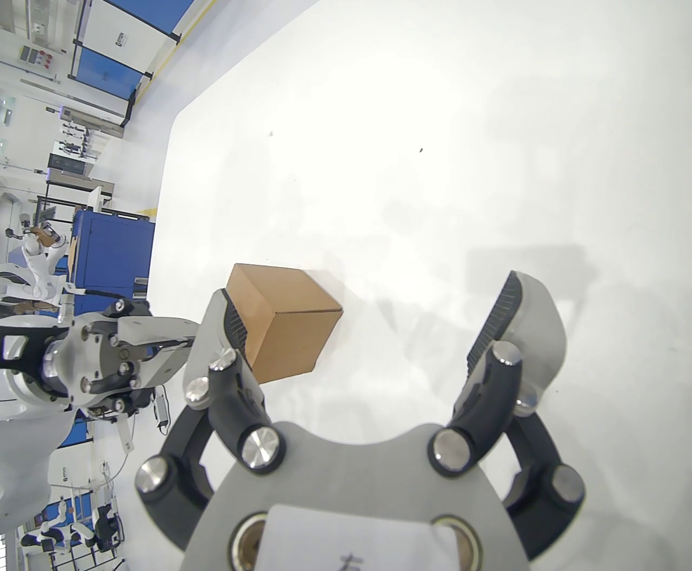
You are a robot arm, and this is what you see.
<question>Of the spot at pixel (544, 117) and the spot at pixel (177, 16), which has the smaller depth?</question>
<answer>The spot at pixel (544, 117)</answer>
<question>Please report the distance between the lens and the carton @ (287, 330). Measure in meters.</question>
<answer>0.214 m</answer>
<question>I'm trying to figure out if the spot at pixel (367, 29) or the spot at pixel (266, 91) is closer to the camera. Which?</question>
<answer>The spot at pixel (367, 29)</answer>
